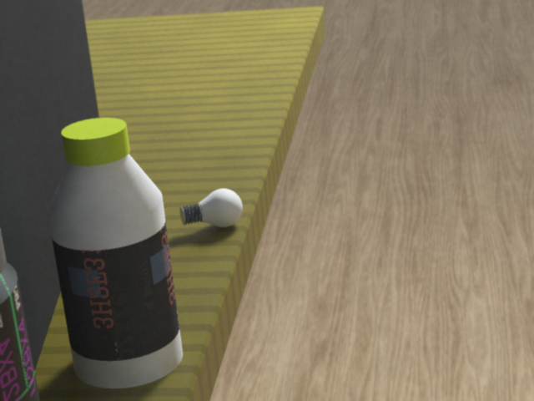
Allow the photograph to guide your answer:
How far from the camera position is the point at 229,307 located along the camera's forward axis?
2.267 feet

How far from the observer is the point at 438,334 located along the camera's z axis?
220.9cm

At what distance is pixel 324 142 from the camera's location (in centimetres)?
321.4

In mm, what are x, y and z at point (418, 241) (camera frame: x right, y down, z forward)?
(318, 85, 2590)

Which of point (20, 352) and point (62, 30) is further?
point (62, 30)

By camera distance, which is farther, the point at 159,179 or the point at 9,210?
the point at 159,179

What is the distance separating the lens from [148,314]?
0.583m

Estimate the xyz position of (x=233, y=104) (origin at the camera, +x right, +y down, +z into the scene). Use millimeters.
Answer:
(-27, -77, 994)

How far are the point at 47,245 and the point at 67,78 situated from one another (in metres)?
0.146

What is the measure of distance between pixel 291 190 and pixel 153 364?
2336 mm

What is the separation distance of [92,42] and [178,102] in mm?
249

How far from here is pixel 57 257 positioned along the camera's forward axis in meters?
0.580

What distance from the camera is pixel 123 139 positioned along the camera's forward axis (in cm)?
56.7

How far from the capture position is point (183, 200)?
0.811 m

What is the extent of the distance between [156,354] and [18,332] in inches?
7.34

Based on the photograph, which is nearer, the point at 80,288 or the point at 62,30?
the point at 80,288

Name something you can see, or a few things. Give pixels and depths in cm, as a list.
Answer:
- bulb (214,210): 74.9 cm

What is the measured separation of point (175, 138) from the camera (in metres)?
0.929
